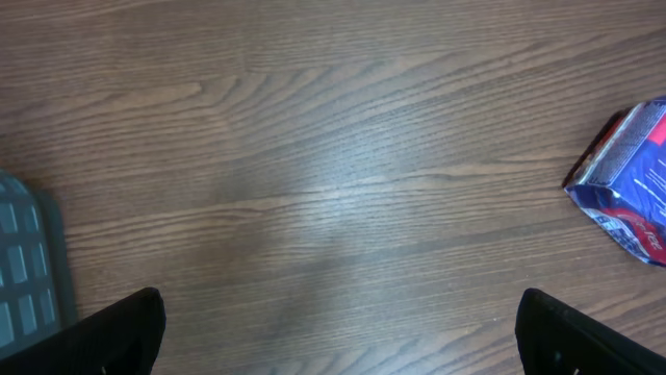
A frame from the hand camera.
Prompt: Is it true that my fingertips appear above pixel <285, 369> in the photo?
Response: Yes.

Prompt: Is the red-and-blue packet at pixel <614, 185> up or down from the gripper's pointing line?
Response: Down.

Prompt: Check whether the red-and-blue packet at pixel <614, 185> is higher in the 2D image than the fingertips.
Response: Yes.

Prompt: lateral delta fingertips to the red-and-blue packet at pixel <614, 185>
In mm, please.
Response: Right: 254 mm.

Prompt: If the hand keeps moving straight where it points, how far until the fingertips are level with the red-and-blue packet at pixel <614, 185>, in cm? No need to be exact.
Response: 20 cm.

